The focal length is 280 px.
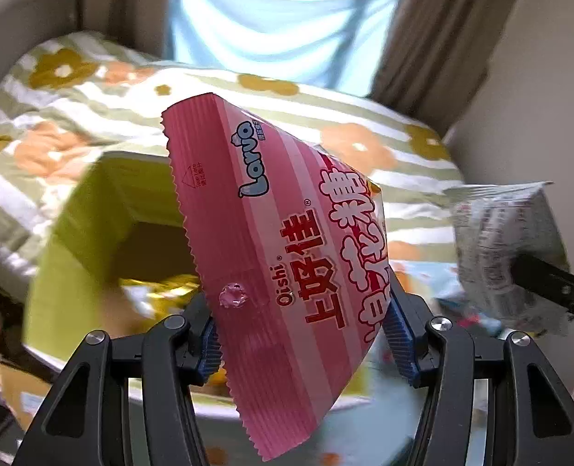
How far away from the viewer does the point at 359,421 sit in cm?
28.8

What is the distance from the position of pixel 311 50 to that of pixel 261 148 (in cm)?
144.4

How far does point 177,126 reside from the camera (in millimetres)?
82

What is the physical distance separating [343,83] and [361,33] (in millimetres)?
307

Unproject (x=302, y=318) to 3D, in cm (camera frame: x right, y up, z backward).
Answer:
(0.4, -2.5, -8.1)

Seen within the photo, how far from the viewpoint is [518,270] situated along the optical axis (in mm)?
121

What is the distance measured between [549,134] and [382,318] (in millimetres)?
1155

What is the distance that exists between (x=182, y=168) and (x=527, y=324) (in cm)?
21.0

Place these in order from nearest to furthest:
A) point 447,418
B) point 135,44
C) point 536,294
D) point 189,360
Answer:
point 447,418
point 189,360
point 536,294
point 135,44

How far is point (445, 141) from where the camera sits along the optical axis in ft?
4.307

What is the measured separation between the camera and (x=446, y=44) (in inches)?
37.96

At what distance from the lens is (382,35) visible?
3.547 ft

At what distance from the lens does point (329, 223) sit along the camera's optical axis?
8.6cm

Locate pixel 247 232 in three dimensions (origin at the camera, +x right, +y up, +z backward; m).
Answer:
(-0.012, 0.000, -0.082)

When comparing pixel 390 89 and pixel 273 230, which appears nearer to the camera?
pixel 273 230

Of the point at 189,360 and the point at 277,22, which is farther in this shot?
the point at 277,22

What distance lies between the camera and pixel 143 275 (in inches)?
13.14

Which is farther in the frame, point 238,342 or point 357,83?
point 357,83

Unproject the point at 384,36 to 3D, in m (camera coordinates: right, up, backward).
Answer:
(0.452, 0.925, -1.051)

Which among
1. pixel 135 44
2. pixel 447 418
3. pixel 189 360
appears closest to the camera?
pixel 447 418

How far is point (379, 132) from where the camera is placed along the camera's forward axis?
1037 millimetres

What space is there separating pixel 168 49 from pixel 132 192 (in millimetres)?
1278

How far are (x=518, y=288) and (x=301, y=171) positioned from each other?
0.147 meters
